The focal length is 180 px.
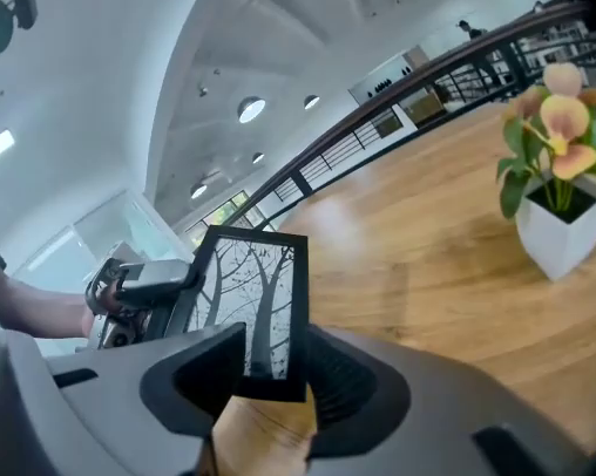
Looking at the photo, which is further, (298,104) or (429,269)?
(298,104)

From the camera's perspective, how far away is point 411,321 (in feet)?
0.51

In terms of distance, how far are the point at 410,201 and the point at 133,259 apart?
463 millimetres

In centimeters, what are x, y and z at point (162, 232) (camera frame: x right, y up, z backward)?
(-187.4, 7.8, -203.1)

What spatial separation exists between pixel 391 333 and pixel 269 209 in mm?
6791

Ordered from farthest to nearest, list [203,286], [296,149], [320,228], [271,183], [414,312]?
[296,149]
[271,183]
[320,228]
[414,312]
[203,286]

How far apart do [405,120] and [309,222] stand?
491.4 centimetres

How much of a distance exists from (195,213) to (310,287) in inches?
209.11

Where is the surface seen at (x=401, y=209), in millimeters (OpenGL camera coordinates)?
(197, 54, -317)

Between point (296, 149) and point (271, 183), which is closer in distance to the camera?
point (271, 183)

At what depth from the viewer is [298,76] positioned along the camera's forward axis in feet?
12.44

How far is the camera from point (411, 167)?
16.98 inches

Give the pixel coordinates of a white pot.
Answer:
(563, 231)

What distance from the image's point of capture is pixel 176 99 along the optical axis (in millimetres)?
1104

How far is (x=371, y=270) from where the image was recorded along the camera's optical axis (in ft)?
0.82

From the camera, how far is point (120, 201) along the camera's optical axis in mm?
1737

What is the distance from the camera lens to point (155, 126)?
117.9 centimetres

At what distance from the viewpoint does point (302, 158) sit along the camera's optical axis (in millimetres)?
959
